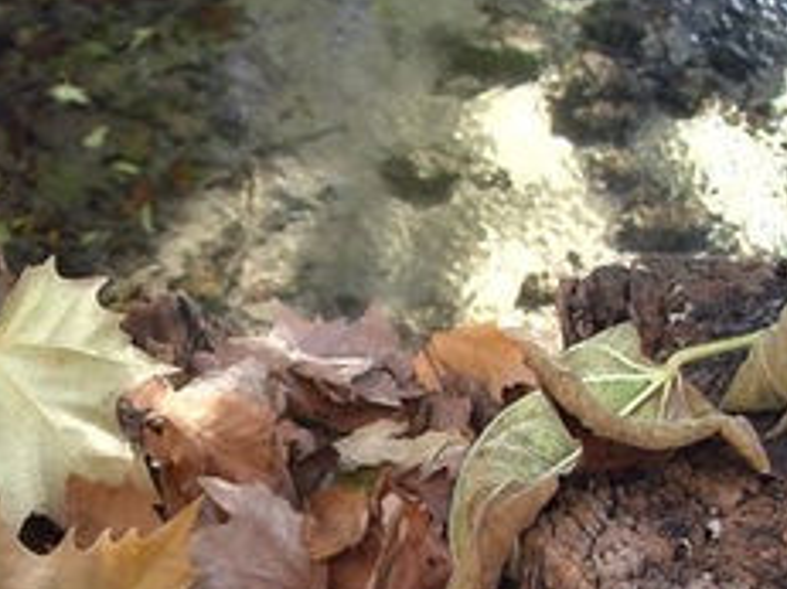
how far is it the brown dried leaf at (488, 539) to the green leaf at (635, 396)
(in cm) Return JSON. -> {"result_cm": 7.5}
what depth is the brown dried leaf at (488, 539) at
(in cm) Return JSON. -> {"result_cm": 104.7}
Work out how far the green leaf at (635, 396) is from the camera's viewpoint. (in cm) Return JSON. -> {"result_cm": 107.7}
